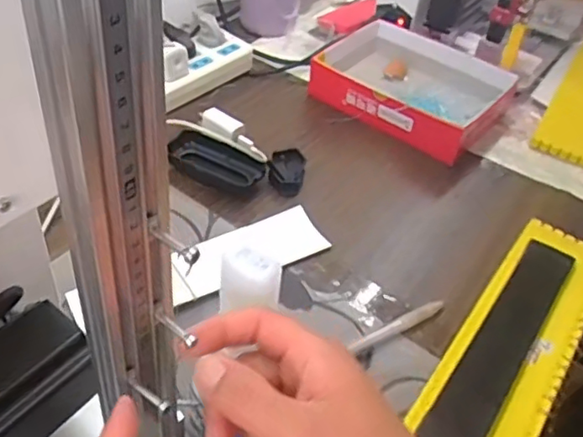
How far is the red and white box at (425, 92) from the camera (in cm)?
77.6
